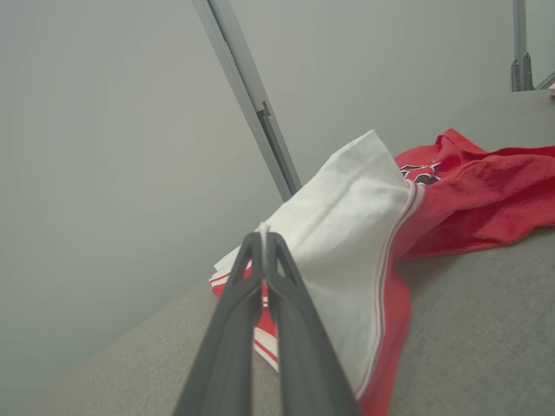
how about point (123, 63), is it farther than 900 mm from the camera nope
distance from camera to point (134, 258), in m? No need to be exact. 0.59
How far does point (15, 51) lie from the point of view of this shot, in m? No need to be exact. 0.41
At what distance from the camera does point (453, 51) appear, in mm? 858
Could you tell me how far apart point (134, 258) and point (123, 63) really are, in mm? 380
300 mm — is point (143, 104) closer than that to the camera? nope
